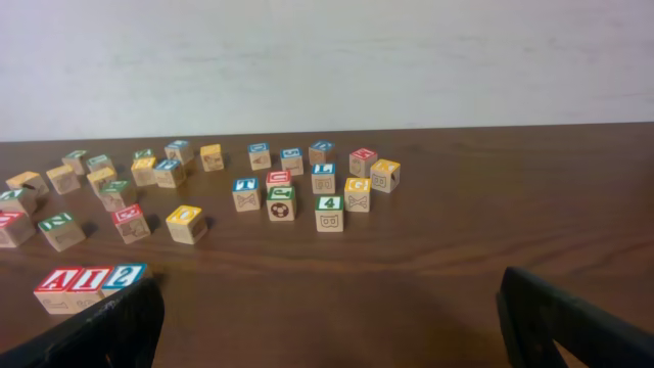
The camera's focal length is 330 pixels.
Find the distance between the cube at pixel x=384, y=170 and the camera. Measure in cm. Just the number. 42.6
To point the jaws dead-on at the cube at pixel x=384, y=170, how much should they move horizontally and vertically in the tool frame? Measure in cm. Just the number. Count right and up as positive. (+7.6, -9.1)
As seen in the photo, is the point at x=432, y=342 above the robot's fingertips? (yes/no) No.
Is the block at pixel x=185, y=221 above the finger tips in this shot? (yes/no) Yes.
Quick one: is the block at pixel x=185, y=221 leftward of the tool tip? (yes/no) Yes.
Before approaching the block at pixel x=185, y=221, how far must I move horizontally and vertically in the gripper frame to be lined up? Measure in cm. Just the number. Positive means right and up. (-15.2, -11.7)
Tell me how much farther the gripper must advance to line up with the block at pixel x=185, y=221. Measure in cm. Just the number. 23.7
